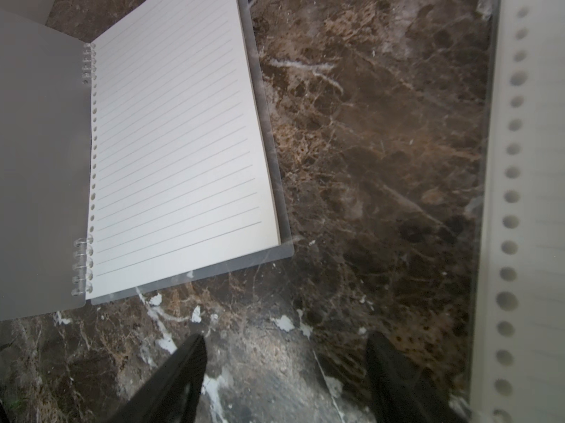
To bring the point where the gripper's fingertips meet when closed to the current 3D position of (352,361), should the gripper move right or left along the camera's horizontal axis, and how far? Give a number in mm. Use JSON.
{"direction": "right", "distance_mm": 32}

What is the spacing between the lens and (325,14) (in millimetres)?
151

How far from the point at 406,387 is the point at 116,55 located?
0.334 meters

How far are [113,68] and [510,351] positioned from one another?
0.354m

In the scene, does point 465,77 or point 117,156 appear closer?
point 465,77

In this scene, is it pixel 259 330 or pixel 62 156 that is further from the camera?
pixel 62 156

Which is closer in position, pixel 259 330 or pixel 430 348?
pixel 430 348

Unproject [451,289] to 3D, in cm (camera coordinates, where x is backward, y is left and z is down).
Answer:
(-10.2, -7.3, 3.2)

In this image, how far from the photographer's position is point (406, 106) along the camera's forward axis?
0.122 m

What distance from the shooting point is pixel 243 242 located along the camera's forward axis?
14.8cm

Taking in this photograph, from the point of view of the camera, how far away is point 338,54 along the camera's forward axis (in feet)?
0.469

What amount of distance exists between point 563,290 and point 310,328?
100 millimetres

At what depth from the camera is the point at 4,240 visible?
173mm

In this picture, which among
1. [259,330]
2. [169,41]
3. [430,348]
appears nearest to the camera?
[430,348]

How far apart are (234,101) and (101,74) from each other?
186 millimetres

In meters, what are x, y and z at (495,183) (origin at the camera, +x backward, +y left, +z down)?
(-0.100, -0.091, -0.011)

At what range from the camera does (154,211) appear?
0.184 metres

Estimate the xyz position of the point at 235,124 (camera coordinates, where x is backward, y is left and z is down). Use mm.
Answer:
(-166, 33, -57)

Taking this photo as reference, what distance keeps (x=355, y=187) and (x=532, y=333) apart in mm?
86

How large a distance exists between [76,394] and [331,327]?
0.219m

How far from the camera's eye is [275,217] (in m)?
0.142

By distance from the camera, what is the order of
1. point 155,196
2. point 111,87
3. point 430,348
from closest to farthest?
point 430,348 → point 155,196 → point 111,87

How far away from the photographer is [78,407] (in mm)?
188

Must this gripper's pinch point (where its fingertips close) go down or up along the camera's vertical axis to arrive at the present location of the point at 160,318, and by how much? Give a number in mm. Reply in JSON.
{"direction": "down", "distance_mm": 20}

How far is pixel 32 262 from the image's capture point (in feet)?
0.599

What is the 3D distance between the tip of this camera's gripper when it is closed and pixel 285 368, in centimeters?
4.1

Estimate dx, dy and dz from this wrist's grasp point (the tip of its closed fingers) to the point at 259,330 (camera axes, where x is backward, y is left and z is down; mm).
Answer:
(-40, 15, 13)
